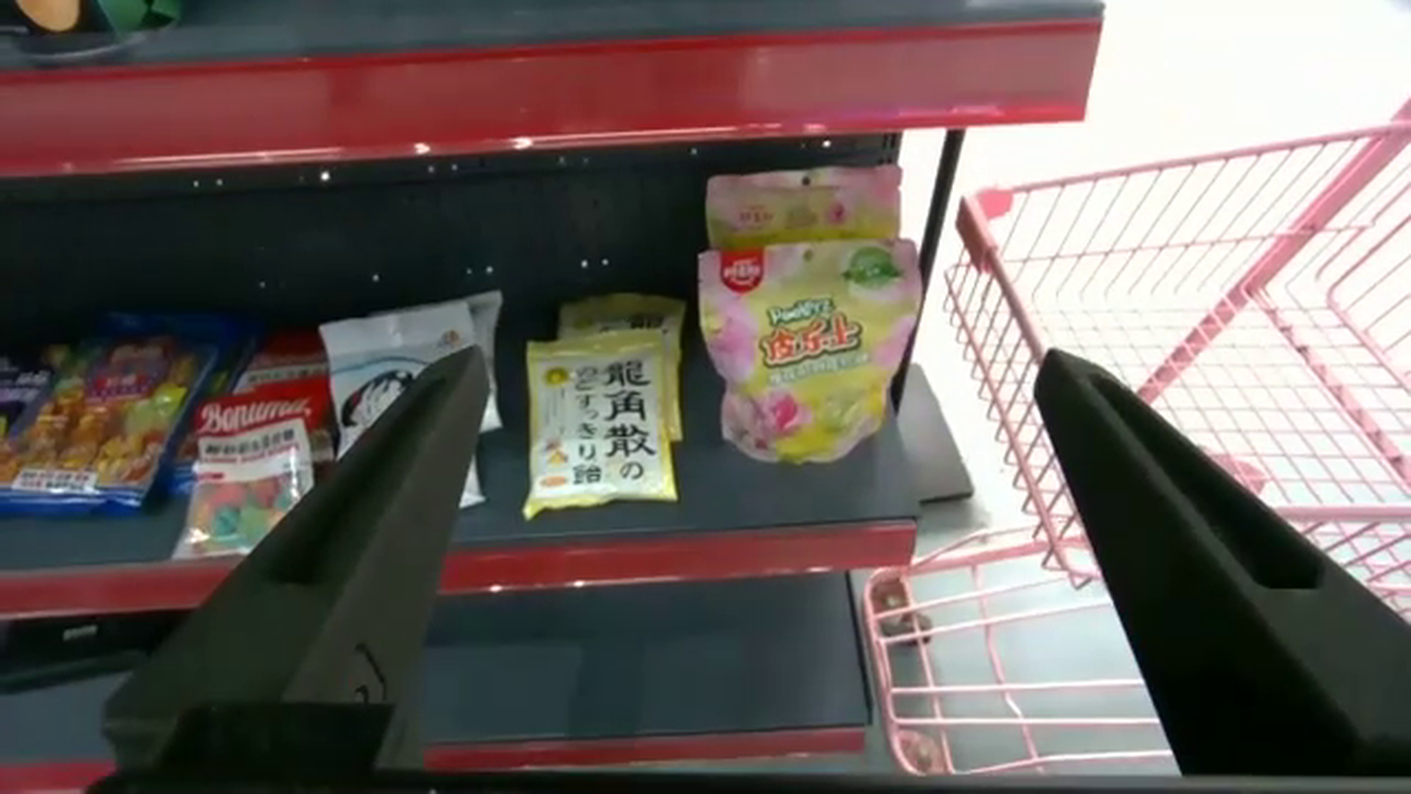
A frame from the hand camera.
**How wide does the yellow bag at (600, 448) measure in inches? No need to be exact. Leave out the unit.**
5

